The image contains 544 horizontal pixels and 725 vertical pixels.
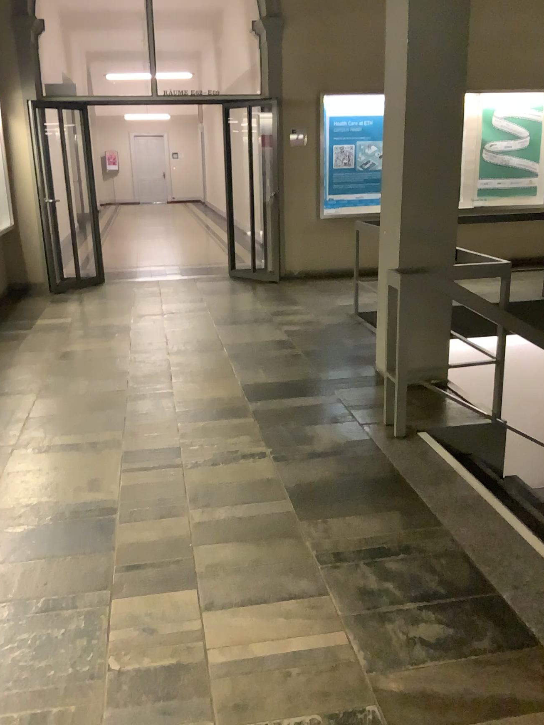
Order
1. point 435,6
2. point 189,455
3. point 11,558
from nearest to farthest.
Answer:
point 11,558
point 189,455
point 435,6

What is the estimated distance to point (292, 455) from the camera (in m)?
3.43

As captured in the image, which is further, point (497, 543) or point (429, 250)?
point (429, 250)

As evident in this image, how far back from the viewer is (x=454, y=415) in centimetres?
383

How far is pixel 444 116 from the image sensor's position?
13.0 feet

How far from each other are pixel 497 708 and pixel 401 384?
2254 mm

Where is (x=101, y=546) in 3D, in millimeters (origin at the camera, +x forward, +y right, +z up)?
(2664, -682, -736)

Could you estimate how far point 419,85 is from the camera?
3.91 meters

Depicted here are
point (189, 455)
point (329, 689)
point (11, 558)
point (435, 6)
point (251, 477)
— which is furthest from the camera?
point (435, 6)

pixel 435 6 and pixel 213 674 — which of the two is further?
pixel 435 6

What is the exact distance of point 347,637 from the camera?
84.4 inches

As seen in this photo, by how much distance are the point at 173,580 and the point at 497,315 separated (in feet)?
7.18

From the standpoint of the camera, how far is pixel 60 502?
3003 millimetres

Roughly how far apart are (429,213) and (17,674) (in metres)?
3.30

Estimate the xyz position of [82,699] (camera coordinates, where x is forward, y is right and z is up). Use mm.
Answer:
(1910, -540, -962)

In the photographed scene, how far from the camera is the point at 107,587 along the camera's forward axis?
2415 mm

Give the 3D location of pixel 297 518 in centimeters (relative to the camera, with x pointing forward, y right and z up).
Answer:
(286, 11, -67)

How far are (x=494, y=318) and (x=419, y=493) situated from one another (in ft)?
3.66

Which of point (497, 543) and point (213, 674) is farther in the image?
point (497, 543)

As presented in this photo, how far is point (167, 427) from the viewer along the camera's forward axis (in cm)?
379

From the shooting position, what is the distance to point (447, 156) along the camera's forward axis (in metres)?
4.05

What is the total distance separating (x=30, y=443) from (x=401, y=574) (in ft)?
7.16

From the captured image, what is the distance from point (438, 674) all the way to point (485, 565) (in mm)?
616
